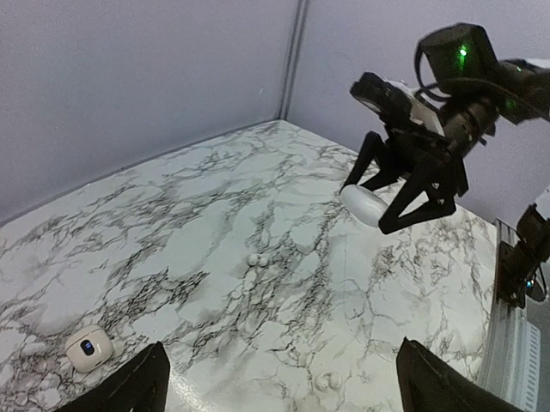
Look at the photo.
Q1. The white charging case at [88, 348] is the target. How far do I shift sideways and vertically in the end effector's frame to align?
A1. left by 198 mm / down by 137 mm

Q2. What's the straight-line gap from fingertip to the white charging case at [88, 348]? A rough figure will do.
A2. 257 mm

